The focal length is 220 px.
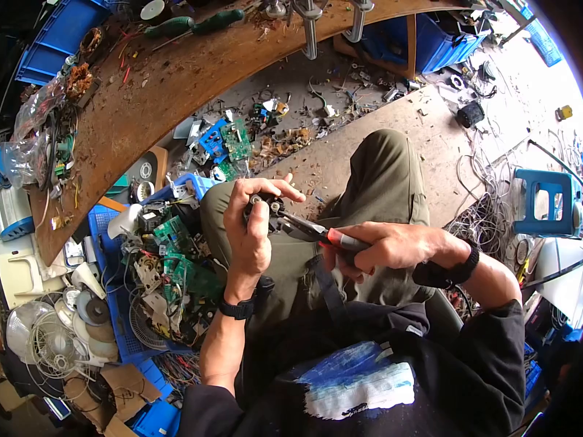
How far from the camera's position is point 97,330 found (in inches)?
27.93

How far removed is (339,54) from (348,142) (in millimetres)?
504

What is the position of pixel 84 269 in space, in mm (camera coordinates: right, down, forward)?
(-968, 249, 701)

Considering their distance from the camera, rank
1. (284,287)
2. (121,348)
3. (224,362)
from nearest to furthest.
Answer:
(224,362) < (284,287) < (121,348)

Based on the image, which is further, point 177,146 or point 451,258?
point 177,146

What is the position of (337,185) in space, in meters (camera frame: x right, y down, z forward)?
(0.194, -0.136, 0.921)

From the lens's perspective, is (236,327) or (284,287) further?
(284,287)

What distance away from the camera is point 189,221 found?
638 millimetres

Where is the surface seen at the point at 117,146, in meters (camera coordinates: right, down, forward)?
(-0.302, -0.131, 0.291)

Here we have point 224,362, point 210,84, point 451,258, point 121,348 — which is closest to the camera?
point 451,258

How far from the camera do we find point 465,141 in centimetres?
84.7

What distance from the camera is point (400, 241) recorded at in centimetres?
22.1

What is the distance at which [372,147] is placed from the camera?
46.8 cm

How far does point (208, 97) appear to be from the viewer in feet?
0.868

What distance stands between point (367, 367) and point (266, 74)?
117.7 cm

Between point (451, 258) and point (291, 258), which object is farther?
point (291, 258)

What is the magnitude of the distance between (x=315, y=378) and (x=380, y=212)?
32.7 centimetres

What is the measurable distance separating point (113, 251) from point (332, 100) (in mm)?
1323

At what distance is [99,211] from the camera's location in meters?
0.873

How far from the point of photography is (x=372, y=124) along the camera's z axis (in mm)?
898

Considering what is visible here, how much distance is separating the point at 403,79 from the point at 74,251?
1.934 metres

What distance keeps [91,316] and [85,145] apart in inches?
37.35

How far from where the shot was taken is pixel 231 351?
1.036 ft
